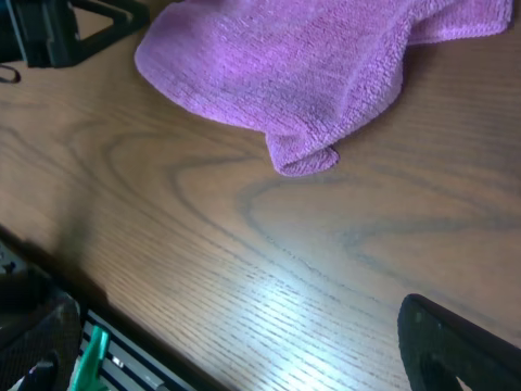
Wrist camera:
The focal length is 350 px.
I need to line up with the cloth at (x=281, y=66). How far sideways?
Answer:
Just about 40 millimeters right.
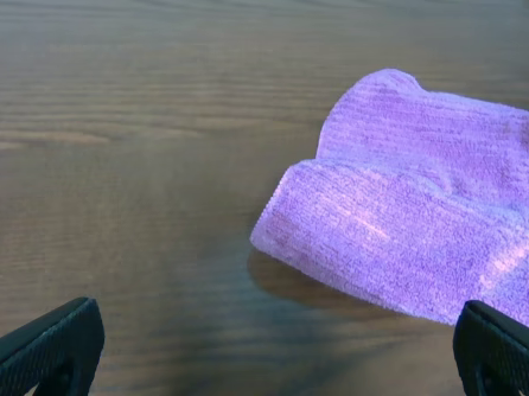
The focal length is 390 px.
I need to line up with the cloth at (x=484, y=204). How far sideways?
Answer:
Just about 136 millimeters right.
